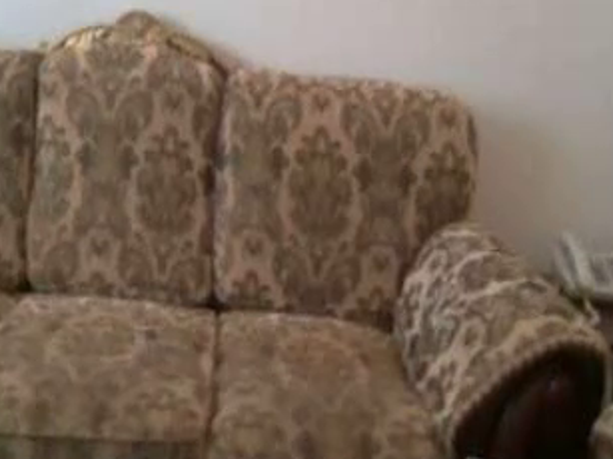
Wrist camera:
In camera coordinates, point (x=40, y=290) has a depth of 182.3 cm.
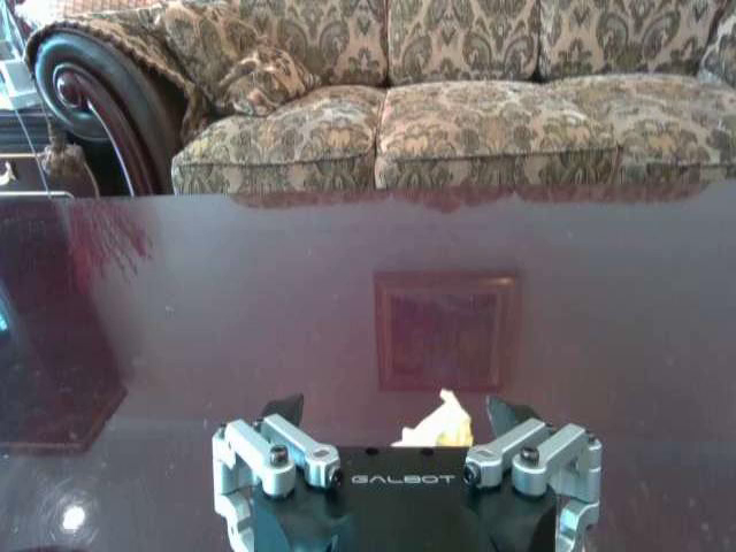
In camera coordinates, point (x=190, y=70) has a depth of 103.4 cm.
